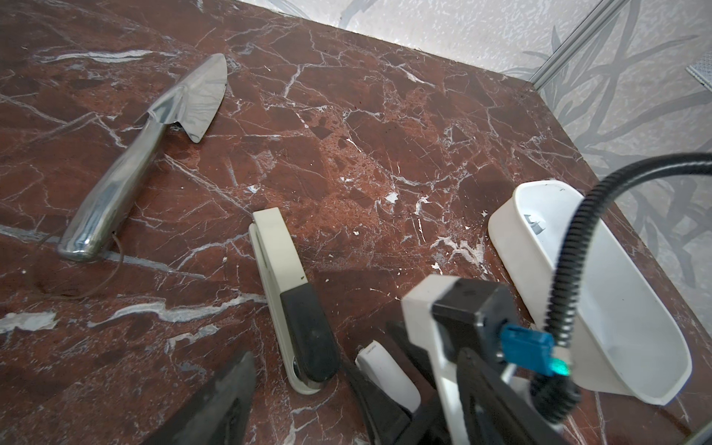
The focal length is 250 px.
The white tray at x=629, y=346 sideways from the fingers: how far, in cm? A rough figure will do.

Right 36 centimetres

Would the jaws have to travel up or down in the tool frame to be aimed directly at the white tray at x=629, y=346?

Down

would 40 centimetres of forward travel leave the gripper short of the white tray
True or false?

False

